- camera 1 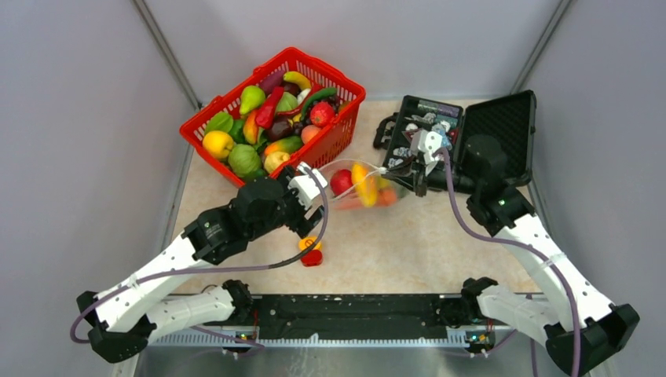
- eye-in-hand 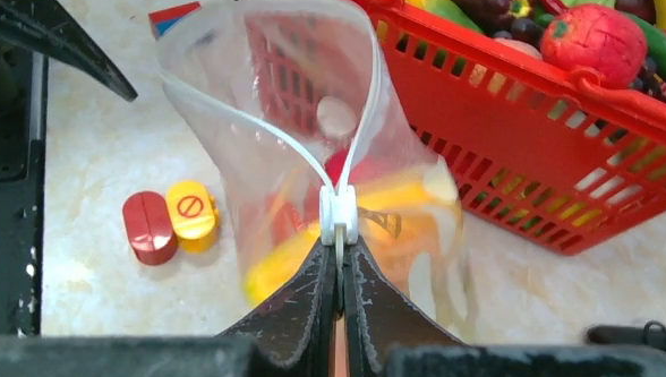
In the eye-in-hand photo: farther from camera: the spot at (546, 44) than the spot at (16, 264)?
No.

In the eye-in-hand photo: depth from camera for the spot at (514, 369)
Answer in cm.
3.3 cm.

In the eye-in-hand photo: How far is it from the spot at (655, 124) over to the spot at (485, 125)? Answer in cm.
12.5 cm.

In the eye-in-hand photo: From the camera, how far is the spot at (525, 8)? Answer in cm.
41.9 cm.

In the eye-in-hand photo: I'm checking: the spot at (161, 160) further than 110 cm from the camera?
No.

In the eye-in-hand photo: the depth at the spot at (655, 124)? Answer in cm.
31.3 cm.

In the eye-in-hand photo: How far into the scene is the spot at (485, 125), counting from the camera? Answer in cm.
40.2 cm.

